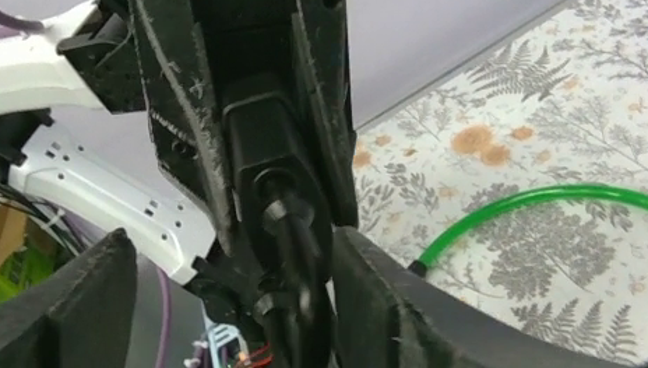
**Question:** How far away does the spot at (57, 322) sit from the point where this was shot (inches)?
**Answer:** 3.2

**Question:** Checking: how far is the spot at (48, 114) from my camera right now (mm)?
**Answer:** 525

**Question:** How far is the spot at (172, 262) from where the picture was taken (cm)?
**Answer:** 55.4

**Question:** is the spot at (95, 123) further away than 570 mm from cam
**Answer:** Yep.

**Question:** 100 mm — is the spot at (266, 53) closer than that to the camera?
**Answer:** Nope.

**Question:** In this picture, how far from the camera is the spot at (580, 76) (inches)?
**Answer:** 28.4

